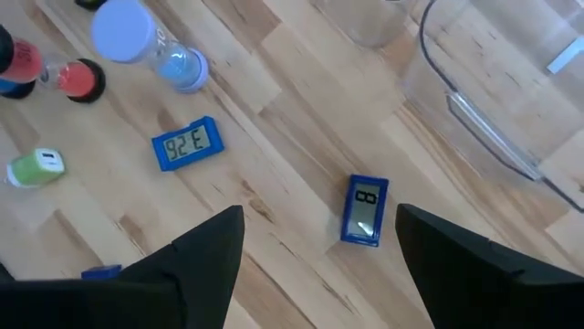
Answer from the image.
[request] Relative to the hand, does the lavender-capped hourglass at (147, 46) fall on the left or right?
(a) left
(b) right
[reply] a
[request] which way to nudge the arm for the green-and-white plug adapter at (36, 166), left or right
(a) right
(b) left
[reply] b
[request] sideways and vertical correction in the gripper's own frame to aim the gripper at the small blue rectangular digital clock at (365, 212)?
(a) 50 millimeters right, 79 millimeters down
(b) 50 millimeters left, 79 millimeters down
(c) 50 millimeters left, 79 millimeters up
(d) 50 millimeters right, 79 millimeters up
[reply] a
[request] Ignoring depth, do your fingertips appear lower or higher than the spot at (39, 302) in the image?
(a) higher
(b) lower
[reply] a
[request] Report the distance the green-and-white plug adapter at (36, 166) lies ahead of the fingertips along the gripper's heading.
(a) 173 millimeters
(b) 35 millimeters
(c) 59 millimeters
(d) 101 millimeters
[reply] a
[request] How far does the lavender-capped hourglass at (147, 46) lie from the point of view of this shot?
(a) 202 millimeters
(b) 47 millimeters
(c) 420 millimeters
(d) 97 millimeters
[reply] a
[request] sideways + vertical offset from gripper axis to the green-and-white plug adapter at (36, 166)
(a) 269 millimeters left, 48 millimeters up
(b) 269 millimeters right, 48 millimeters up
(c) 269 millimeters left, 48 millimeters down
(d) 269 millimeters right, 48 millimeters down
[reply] c
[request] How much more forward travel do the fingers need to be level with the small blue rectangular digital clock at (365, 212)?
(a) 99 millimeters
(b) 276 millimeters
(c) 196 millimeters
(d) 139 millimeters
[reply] d
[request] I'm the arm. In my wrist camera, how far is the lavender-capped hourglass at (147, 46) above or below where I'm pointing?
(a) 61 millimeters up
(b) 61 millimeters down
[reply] a
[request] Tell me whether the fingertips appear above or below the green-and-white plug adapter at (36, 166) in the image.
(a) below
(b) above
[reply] a
